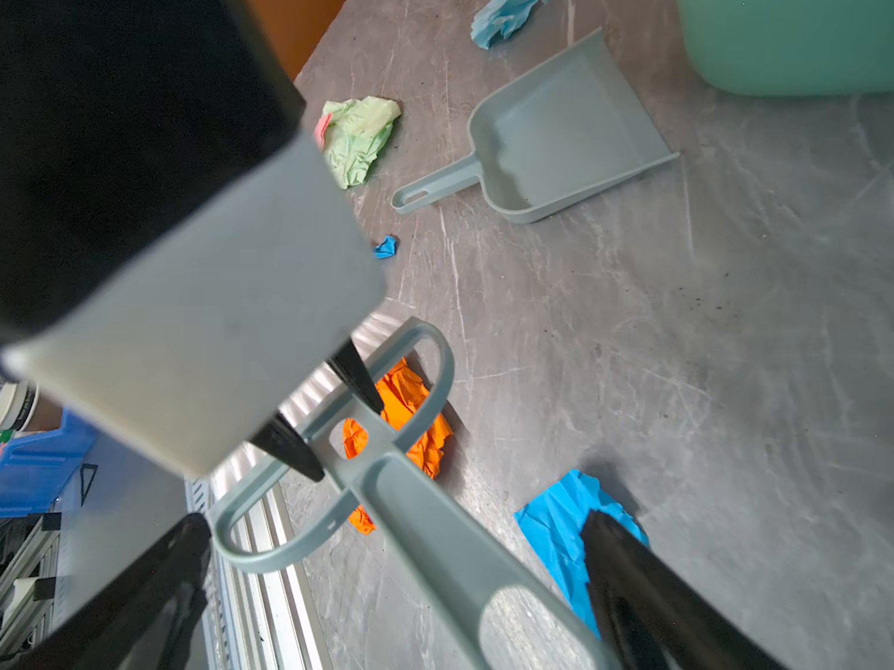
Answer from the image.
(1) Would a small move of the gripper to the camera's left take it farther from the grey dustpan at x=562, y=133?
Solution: yes
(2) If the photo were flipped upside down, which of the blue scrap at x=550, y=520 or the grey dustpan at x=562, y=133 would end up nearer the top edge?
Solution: the blue scrap
